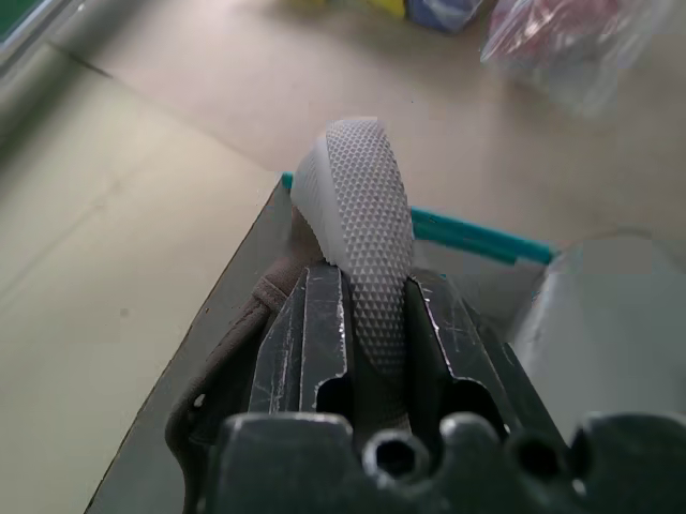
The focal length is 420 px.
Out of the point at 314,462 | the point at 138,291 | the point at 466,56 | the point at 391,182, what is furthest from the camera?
the point at 466,56

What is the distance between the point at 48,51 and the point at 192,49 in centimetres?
15.5

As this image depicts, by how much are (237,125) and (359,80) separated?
0.369 feet

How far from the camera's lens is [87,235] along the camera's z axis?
0.31 metres

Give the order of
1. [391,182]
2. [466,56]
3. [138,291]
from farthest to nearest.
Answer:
[466,56] > [138,291] > [391,182]

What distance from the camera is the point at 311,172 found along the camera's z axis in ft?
0.35

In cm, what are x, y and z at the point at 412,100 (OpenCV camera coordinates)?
(6.0, -12.7, 35.1)

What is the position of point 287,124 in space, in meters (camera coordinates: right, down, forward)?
(-0.043, -0.108, 0.353)

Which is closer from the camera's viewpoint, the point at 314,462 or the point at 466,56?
the point at 314,462

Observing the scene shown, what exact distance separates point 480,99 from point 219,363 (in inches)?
12.25

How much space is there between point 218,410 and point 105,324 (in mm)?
192

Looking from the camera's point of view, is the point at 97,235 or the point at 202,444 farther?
the point at 97,235

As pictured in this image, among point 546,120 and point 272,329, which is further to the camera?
point 546,120

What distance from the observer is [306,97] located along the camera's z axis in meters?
0.37

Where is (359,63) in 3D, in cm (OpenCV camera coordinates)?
(1.8, -17.1, 38.1)

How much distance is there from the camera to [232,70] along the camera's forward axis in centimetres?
39.6

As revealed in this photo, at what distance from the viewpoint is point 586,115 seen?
1.019ft

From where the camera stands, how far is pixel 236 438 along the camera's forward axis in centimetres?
5.6

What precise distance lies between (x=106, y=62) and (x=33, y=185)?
15.6cm

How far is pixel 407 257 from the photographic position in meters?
0.09

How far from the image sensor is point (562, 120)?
0.31 m

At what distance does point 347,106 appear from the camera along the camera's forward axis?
356 millimetres

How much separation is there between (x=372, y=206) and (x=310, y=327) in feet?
0.12
